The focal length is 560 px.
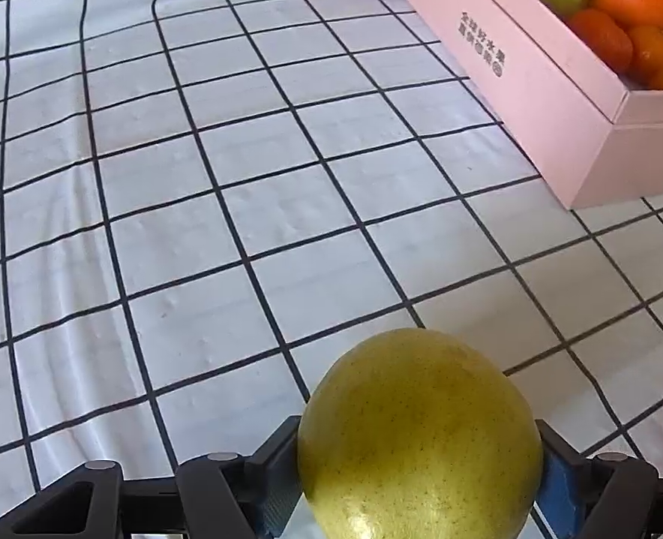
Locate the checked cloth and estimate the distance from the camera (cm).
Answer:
(112, 176), 22.8 cm

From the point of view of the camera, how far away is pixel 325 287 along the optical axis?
0.202 m

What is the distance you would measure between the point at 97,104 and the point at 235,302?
0.140 m

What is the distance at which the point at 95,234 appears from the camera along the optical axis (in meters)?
0.209

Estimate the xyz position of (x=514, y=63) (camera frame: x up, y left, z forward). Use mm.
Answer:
(100, -84, 246)

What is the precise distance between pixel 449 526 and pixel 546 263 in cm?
14.2

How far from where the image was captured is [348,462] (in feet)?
0.363

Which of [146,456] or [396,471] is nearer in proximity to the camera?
[396,471]

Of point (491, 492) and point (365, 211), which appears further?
point (365, 211)

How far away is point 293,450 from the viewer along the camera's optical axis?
12.1cm

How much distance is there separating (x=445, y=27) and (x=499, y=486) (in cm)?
27.0

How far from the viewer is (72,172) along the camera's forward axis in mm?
229

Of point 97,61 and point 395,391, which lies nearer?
point 395,391

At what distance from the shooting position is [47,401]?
0.168 meters

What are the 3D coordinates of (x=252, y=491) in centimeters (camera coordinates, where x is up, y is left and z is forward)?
(-4.0, 1.5, 9.8)

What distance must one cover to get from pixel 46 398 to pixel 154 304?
5.1 centimetres

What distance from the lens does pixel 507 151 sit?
0.837 feet

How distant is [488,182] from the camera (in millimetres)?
241
